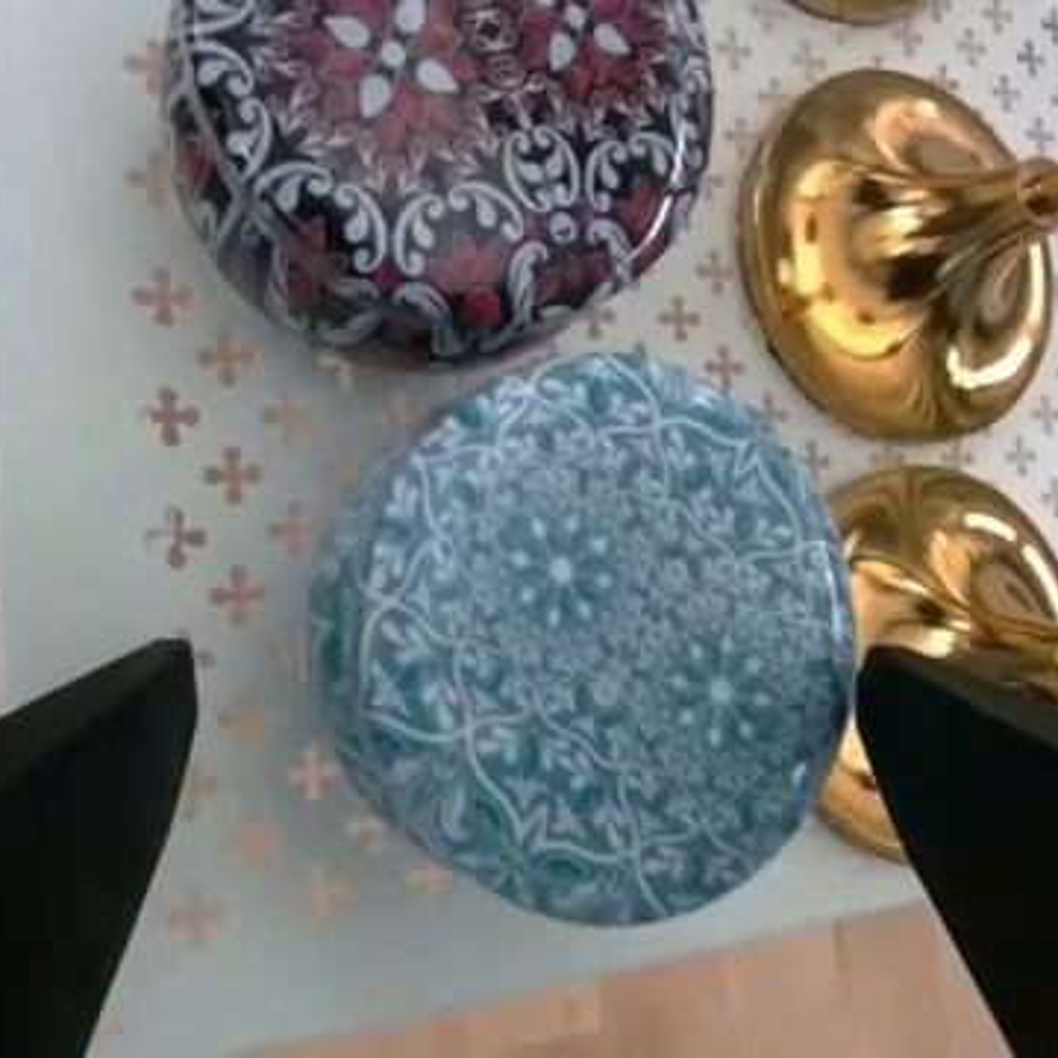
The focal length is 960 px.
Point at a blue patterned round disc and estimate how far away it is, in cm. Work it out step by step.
Location: (580, 603)
Opposite edges: (458, 870), (726, 401)
Size in the image = √((726 − 458)² + (870 − 401)²) = 540 px
Real size ≈ 5.6 cm
Depth = focal length × real size ÷ size in the image = 960 × 5.6 ÷ 540 = 10.0 cm
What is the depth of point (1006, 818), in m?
0.083
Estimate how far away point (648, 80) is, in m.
0.102
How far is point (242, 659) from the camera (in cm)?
12.1
